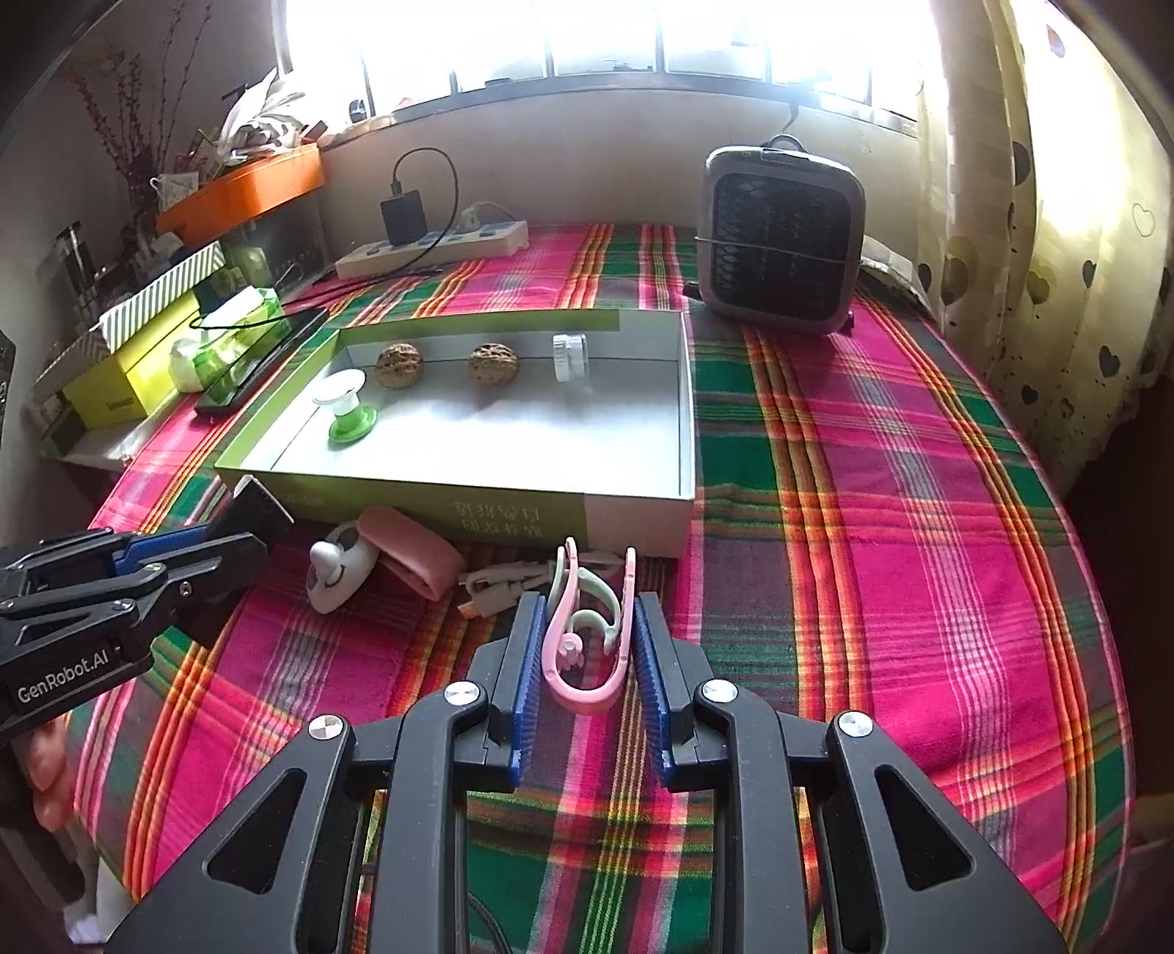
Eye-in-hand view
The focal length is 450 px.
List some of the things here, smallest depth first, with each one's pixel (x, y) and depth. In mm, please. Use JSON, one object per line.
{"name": "pink case", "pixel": [426, 562], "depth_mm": 157}
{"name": "white plastic device", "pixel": [340, 563], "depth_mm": 158}
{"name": "green and white box", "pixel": [591, 441], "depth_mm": 223}
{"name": "white plastic device", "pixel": [570, 354], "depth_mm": 241}
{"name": "walnut", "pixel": [489, 364], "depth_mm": 243}
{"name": "gray portable heater", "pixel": [779, 236], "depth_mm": 244}
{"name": "walnut", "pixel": [398, 365], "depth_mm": 254}
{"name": "white power strip", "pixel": [497, 239], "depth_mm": 435}
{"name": "black power adapter", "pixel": [403, 214], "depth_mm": 442}

